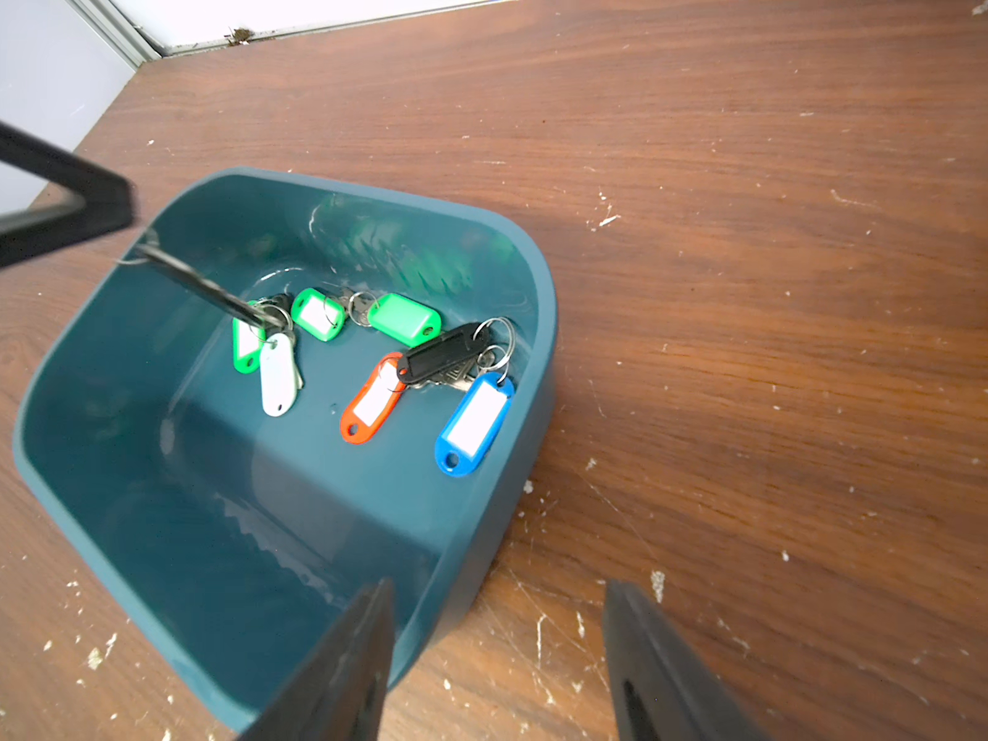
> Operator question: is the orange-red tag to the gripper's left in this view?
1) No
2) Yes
2)
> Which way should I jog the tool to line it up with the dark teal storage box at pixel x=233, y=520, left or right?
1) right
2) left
2)
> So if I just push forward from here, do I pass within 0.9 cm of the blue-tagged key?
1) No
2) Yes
1)
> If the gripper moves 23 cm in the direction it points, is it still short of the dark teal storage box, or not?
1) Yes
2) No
2)
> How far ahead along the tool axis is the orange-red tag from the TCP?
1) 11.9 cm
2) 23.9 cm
1)
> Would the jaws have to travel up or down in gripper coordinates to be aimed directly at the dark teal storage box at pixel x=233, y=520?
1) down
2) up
1)
